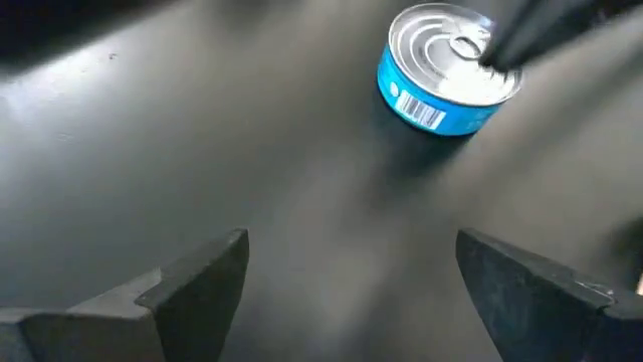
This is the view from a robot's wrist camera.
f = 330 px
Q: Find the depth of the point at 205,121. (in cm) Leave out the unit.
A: 19.2
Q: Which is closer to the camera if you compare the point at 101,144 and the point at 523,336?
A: point at 523,336
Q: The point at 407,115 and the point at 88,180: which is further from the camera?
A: point at 407,115
